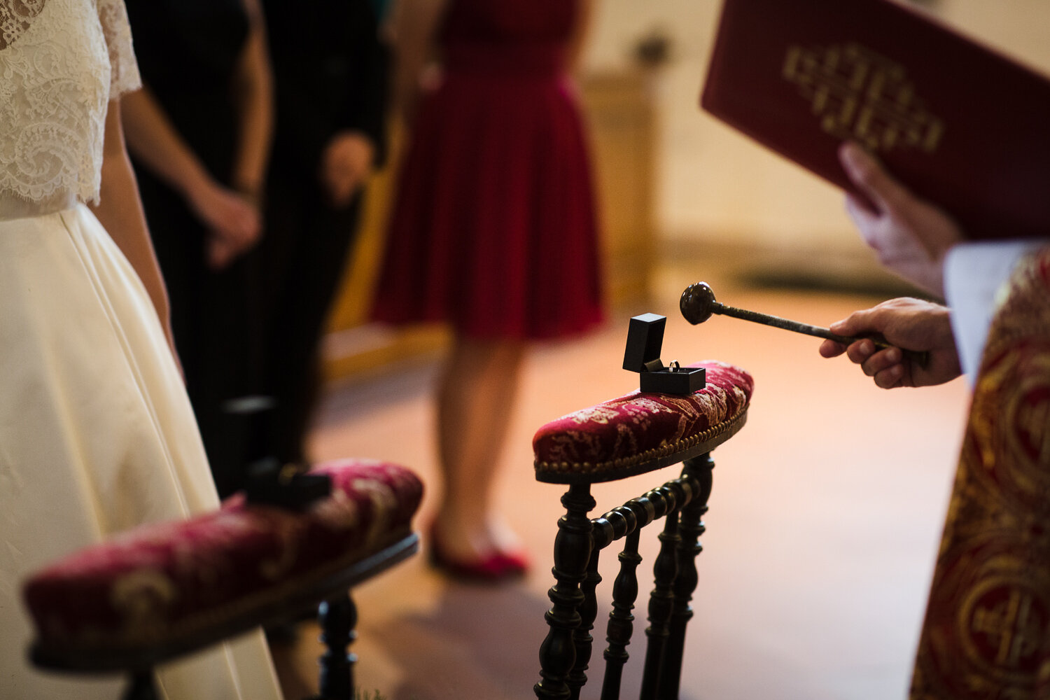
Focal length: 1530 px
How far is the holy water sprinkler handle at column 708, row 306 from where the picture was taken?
1.61 metres
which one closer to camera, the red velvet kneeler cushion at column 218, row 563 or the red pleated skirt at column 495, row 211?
the red velvet kneeler cushion
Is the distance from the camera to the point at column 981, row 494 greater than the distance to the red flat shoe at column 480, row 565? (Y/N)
N
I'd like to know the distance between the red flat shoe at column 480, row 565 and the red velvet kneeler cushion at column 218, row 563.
1.54 metres
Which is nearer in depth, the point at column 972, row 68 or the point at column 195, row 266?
the point at column 972, row 68
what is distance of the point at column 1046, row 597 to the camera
1.43 metres
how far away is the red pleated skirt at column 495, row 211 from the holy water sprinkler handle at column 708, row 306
1.29 metres
